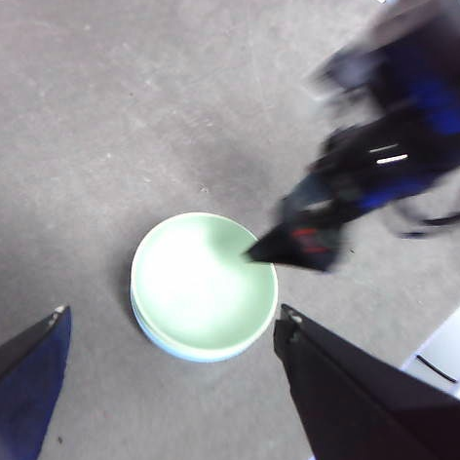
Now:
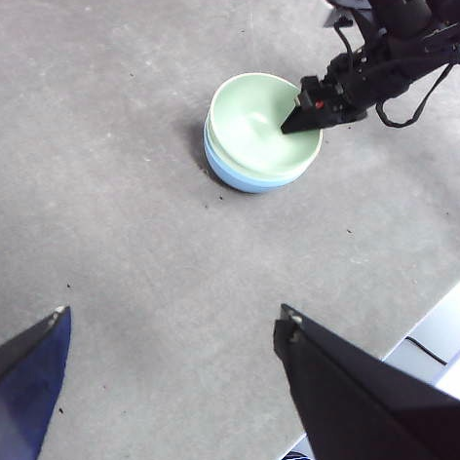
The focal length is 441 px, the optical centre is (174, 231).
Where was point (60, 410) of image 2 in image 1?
[59, 440]
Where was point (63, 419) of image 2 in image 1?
[62, 450]
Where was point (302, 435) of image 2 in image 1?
[307, 459]
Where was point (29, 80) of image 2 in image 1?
[29, 100]
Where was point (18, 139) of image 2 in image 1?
[17, 161]
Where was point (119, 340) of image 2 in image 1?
[119, 366]
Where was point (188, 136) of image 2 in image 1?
[188, 156]
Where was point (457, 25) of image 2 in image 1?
moved
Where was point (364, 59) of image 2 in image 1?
moved
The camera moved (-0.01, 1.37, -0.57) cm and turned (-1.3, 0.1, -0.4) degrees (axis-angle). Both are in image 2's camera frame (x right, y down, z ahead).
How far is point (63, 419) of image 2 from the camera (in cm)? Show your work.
In image 1: (62, 450)
Lens distortion: small
With the camera's turn undone = (62, 450) rotated by (1.3, -0.1, 0.4) degrees = (61, 437)
Shift in y = 437 - 419 = 18 px
Pixels from centre = 437 - 231 = 206 px
Depth = (focal length * move down - pixels from centre * move ahead) / shift = (441 * 1.37 - 206 * (-0.57)) / 18 = (604.17 - (-117.42)) / 18 = 721.59 / 18 = 40.1 cm
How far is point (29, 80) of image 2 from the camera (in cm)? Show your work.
In image 1: (29, 100)
Lens distortion: small
With the camera's turn undone = (29, 100) rotated by (1.3, -0.1, 0.4) degrees = (28, 88)
Shift in y = 88 - 80 = 8 px, too small to triangulate
Depth ≈ 61.4 cm
